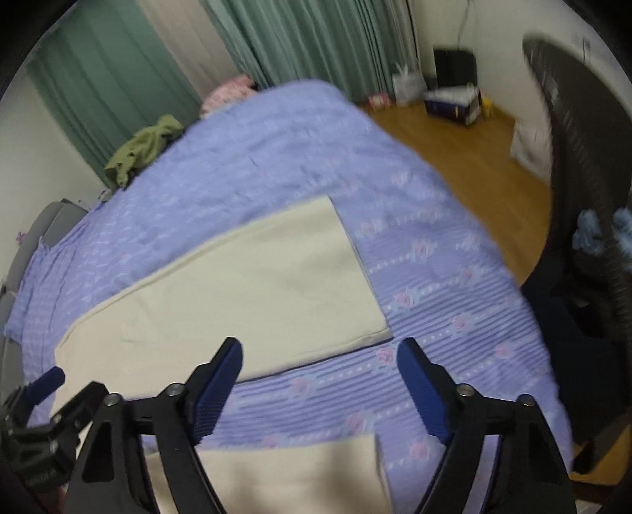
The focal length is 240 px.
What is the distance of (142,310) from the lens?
1.124 feet

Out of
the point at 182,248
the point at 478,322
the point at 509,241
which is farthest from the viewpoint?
the point at 509,241

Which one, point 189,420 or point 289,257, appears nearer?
point 189,420

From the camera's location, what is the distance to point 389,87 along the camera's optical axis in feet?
5.42

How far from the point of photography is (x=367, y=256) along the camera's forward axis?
0.937 feet

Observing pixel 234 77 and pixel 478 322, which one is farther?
pixel 234 77

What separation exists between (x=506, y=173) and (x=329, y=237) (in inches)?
51.97

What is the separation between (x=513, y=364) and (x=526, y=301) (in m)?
0.10

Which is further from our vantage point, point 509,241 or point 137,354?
point 509,241

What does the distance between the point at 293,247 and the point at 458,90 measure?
1.96 metres

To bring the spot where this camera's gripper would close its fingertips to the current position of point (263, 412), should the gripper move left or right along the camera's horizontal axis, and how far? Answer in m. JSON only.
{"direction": "left", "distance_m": 0.058}

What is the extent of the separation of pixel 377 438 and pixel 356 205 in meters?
0.29

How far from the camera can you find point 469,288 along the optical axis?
0.24 meters

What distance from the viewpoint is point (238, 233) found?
1.208 feet

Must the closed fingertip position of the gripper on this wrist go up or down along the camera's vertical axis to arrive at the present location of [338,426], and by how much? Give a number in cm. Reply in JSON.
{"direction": "down", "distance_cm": 10.8}

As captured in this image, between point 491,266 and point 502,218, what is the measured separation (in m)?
0.91

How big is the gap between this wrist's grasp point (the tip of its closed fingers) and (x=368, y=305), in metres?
0.13

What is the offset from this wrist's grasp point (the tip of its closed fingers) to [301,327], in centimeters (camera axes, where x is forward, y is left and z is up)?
(12.4, 2.1, -2.4)

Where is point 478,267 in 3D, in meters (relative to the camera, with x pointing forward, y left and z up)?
(0.251, -0.193, 0.003)

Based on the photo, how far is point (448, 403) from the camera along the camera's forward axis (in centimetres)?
6.2

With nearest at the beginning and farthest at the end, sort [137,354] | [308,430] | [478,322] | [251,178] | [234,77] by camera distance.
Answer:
[308,430], [478,322], [137,354], [251,178], [234,77]

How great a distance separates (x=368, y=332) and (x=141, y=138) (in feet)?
4.94

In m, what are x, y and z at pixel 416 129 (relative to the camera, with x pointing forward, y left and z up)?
(1.386, -0.671, 0.973)

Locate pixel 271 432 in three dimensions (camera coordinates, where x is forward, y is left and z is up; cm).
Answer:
(20.1, 4.8, -16.1)

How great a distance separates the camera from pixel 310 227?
32.8cm

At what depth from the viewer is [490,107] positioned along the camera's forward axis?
120.7cm

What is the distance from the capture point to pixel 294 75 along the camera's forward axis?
1460 mm
